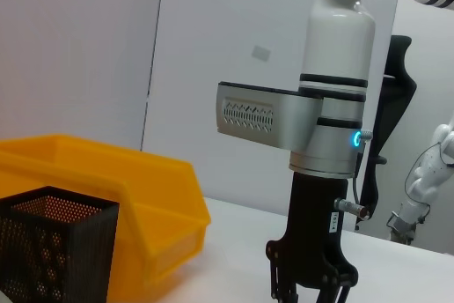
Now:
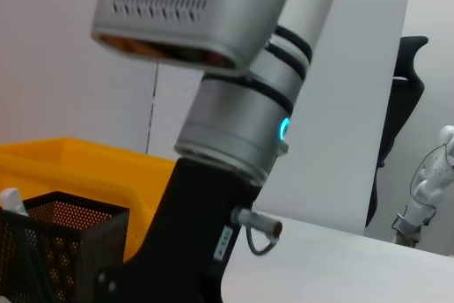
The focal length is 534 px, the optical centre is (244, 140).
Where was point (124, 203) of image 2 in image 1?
[114, 197]
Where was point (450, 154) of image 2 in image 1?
[444, 152]
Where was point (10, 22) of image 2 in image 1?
[4, 21]
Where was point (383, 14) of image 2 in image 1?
[373, 13]
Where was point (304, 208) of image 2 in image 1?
hidden
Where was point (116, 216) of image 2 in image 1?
[106, 210]
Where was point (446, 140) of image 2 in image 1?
[441, 139]
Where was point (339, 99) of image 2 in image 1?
hidden
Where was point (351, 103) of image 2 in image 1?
hidden
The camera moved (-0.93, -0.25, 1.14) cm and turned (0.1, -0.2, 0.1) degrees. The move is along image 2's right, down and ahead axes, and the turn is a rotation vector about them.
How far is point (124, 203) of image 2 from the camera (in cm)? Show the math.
Same point in image 1: (114, 197)
Lens distortion: small
Corrected for the turn = (114, 197) rotated by (-0.1, 0.2, -0.1) degrees = (116, 198)
Shift in x = 116 − 124 = -8 px, too small to triangulate
Depth ≈ 46.9 cm
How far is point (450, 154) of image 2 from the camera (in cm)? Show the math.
Same point in image 1: (444, 152)
Lens distortion: small
Corrected for the turn = (444, 152) rotated by (-0.1, 0.2, -0.1) degrees = (446, 153)
Shift in x = 446 − 450 = -4 px, too small to triangulate
Depth ≈ 187.8 cm
